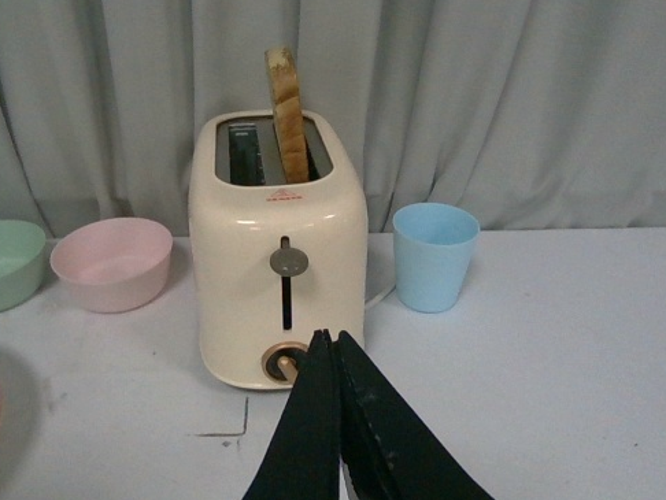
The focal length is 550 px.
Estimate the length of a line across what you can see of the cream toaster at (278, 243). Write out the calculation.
Actual size ≈ 18.9 cm
Endpoints: (278, 148), (278, 388)
Apparent size = 388 − 148 = 240 px
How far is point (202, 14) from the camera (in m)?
0.461
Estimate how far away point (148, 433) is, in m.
0.399
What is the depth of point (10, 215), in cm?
59.8
